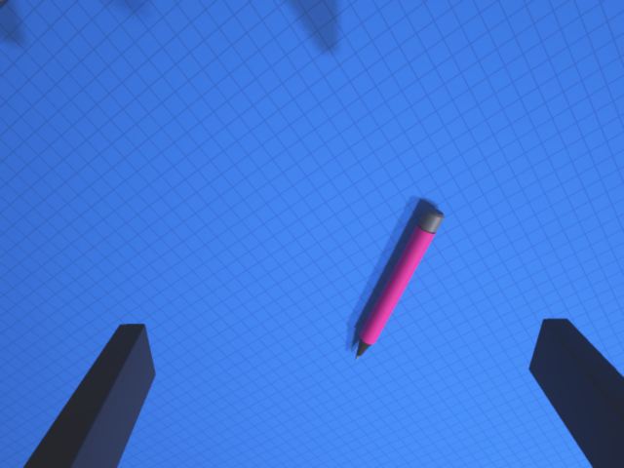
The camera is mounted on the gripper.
**What's the horizontal offset of the pen at pixel 400,277 from the tool tip in this view?**
0.039 m right

**Which way and how far, on each of its three axes, should the hand travel to reach point 502,27?**
0.072 m right, then 0.072 m up, then 0.110 m forward

**Exercise: find the lateral displacement from the fingertips to point 309,231.**
0.007 m left

**What lateral offset separates point 454,98 from the gripper's fingertips?**
0.057 m right

**Forward gap along the tool axis between gripper tips and the pen at pixel 400,277?**
roughly 0.103 m

**How far forward must the end effector still travel before its fingertips draw even with point 454,98?**
roughly 0.111 m

